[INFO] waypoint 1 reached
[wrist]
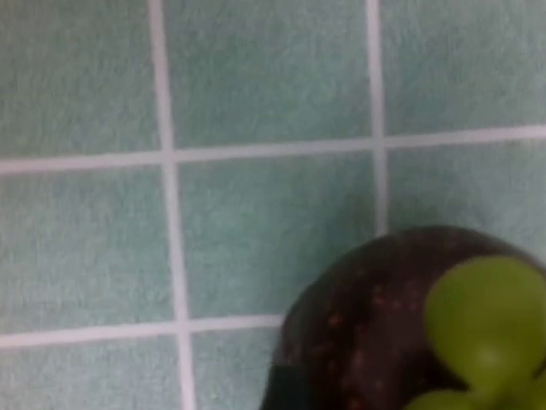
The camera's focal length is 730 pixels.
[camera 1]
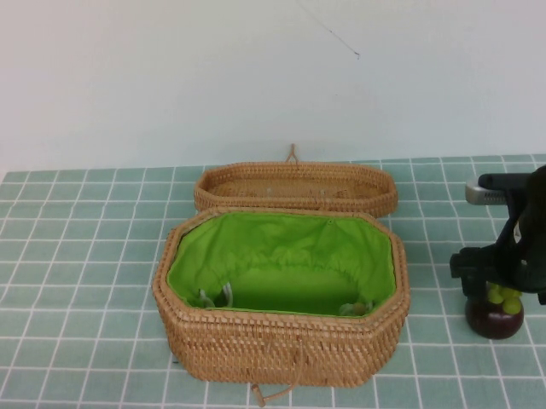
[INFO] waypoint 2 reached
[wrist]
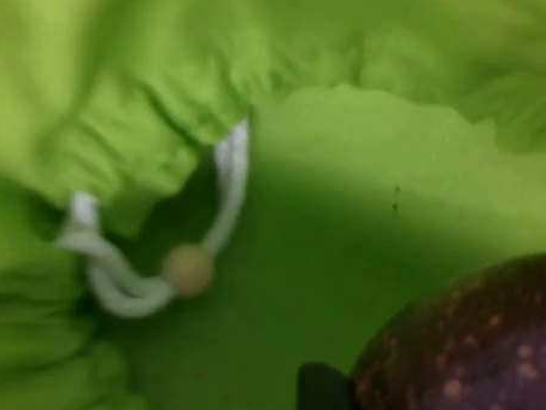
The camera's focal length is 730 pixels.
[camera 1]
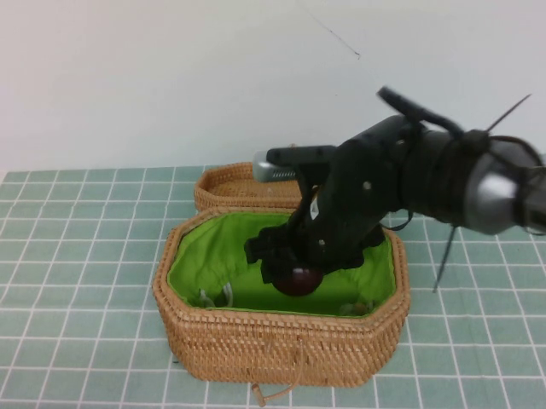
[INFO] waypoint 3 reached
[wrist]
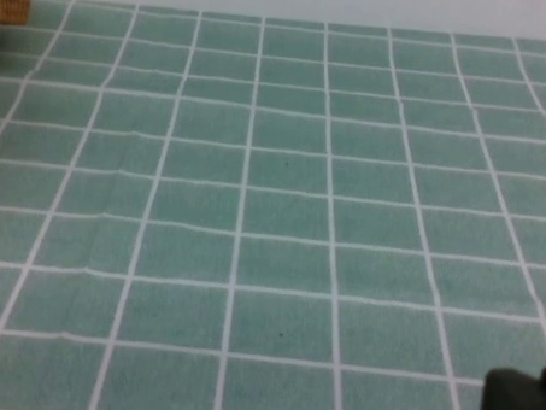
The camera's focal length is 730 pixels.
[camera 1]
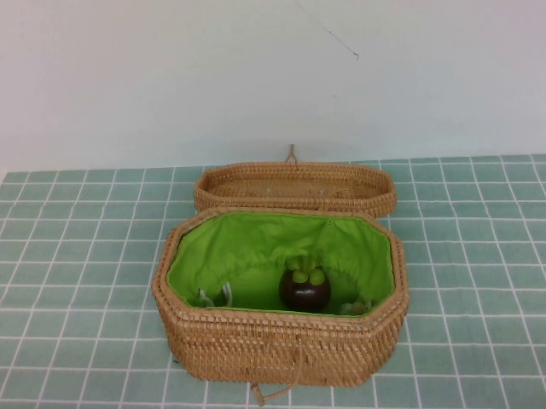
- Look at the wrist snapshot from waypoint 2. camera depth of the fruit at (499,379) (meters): 0.100
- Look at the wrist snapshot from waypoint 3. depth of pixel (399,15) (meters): 0.574
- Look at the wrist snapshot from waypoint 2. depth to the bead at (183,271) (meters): 0.201
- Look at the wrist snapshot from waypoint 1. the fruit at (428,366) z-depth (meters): 0.123
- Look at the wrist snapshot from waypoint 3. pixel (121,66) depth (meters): 0.499
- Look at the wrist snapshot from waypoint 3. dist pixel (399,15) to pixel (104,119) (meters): 0.255
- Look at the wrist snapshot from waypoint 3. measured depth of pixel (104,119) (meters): 0.447
